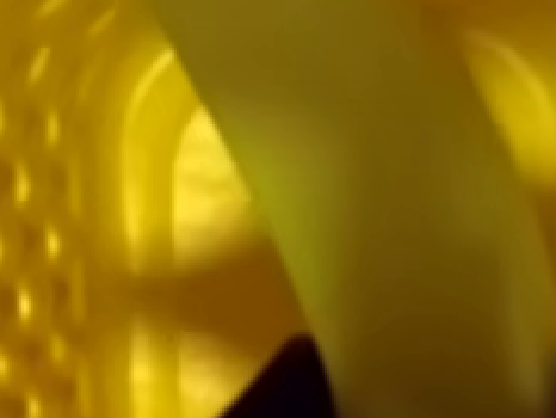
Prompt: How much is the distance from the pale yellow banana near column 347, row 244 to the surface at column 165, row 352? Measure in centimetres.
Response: 14.3

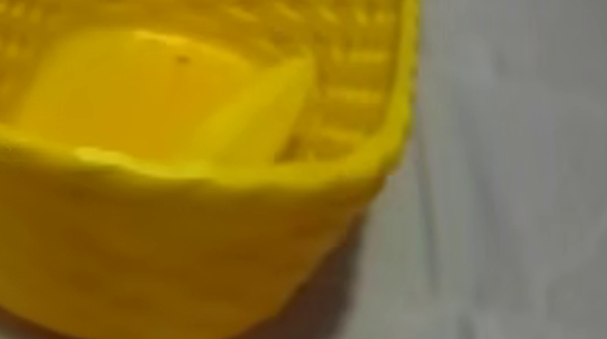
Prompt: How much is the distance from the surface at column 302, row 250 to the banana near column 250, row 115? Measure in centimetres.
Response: 13.3

